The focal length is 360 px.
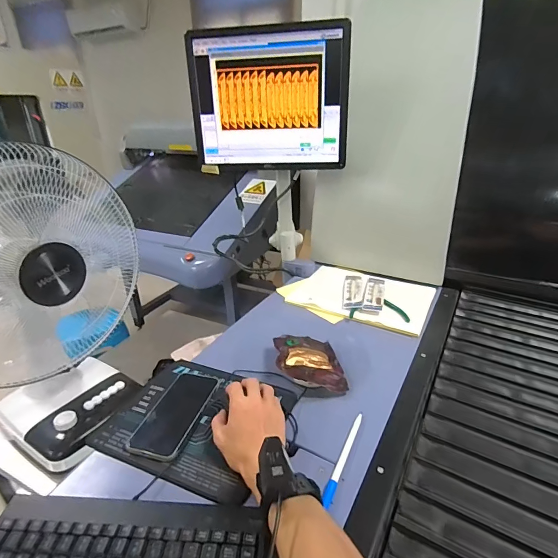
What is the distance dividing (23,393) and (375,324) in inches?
33.89

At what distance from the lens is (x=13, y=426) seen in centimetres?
85.0

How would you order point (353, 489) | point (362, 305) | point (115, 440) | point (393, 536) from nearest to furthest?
point (393, 536) < point (353, 489) < point (115, 440) < point (362, 305)

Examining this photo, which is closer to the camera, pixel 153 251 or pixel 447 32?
pixel 447 32

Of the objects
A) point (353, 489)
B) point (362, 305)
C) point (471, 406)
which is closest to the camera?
point (353, 489)

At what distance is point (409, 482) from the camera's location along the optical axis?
0.463 metres

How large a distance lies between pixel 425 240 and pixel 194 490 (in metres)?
0.767

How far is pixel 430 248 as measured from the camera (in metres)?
0.915

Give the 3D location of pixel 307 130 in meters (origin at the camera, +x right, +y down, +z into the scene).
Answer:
(0.067, -0.348, 0.844)

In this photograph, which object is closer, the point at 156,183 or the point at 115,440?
the point at 115,440

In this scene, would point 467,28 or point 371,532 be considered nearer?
point 371,532

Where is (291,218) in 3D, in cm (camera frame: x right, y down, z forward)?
(3.4, -16.8, 100.2)

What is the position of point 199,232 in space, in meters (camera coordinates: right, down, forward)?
(-0.351, -0.208, 1.602)

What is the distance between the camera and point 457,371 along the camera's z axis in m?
0.644

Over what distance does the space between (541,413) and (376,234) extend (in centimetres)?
56.1

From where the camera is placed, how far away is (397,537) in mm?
400

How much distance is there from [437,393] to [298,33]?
2.525 feet

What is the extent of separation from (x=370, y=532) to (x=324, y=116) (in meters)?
0.781

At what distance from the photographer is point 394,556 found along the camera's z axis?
390 millimetres

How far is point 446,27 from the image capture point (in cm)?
88.7

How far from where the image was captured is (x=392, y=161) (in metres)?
0.926

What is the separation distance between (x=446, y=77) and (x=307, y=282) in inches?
23.26

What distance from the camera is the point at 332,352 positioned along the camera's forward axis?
67.7 centimetres
